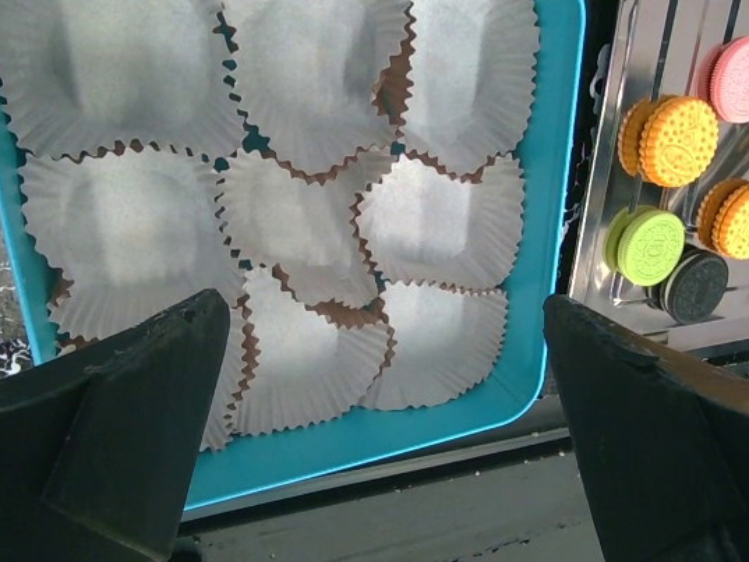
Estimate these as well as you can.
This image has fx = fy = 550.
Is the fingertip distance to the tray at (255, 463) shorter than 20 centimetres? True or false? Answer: True.
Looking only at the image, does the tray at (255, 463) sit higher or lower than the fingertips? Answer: Lower.
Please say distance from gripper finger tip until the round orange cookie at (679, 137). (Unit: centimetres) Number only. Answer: 21
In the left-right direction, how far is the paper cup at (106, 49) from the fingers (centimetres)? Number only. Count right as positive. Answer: -10
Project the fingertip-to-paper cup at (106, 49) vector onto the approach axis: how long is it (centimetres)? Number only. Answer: 8
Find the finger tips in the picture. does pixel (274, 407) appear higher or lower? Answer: Lower.
